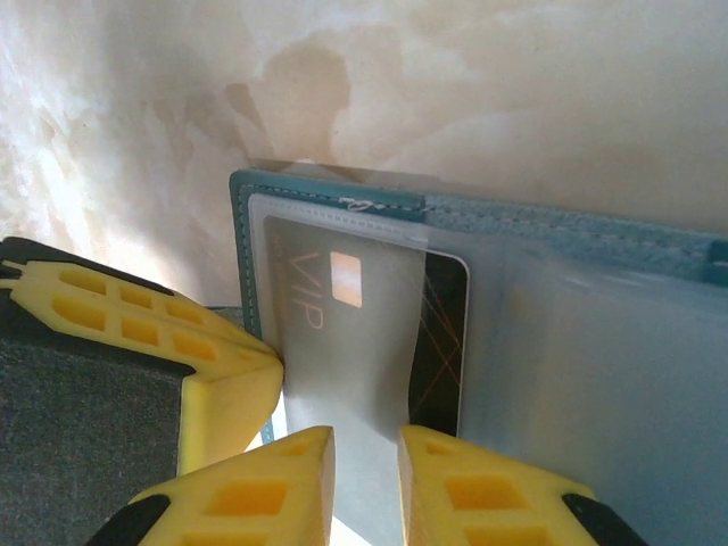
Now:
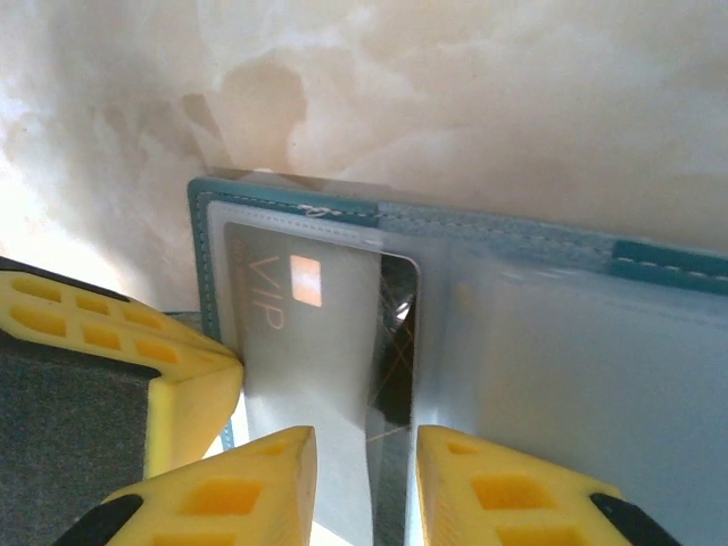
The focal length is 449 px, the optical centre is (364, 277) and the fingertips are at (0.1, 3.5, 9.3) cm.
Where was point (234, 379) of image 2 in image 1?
[274, 378]
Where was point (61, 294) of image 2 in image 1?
[107, 286]
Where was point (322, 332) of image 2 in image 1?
[362, 334]
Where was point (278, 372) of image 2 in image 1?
[317, 373]
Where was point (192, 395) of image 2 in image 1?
[228, 394]
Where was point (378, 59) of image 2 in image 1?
[427, 35]
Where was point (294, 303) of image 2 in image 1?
[333, 302]
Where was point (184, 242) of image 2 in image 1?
[228, 236]
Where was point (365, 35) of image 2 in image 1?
[414, 9]
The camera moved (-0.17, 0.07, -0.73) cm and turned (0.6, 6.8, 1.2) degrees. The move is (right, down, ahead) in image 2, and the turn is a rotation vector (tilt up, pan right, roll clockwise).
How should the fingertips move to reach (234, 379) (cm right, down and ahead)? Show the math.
Match in image 1: (274, 378)
Lens distortion: small
Without the rotation = (274, 378) rotated by (-0.6, -6.8, -1.2) degrees = (219, 389)
Shift in x = 219 - 234 = -15 px
Pixels from centre = 219 - 364 = -145 px
Depth = (focal length * move right - pixels from centre * move ahead) / shift = (449 * (-0.17) - (-145) * (-0.73)) / (-15) = (-76.33 - 105.85) / (-15) = -182.18 / (-15) = 12.1 cm
Right of the camera = (x - centre x) * depth / focal length = (234 - 364) * 12.1 / 449 = -3.5 cm
Down from the camera = (y - centre y) * depth / focal length = (379 - 277) * 12.1 / 449 = 2.7 cm
Offset = (right, down, depth) - fingertips = (-3.5, 2.7, 12.1) - (0.1, 3.5, 9.3) = (-3.6, -0.8, 2.8) cm
Between the fingers? no
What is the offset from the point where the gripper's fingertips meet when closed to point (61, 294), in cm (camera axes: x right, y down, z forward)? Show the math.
Match in image 1: (107, 286)
Lens distortion: small
Without the rotation = (107, 286) rotated by (-0.6, -6.8, -1.2) degrees = (31, 298)
Shift in x = 31 - 61 = -30 px
Pixels from centre = 31 - 364 = -333 px
Depth = (focal length * move right - pixels from centre * move ahead) / shift = (449 * (-0.17) - (-333) * (-0.73)) / (-30) = (-76.33 - 243.09) / (-30) = -319.42 / (-30) = 10.6 cm
Right of the camera = (x - centre x) * depth / focal length = (61 - 364) * 10.6 / 449 = -7.2 cm
Down from the camera = (y - centre y) * depth / focal length = (294 - 277) * 10.6 / 449 = 0.4 cm
Offset = (right, down, depth) - fingertips = (-7.2, 0.4, 10.6) - (0.1, 3.5, 9.3) = (-7.3, -3.1, 1.3) cm
Between the fingers? no
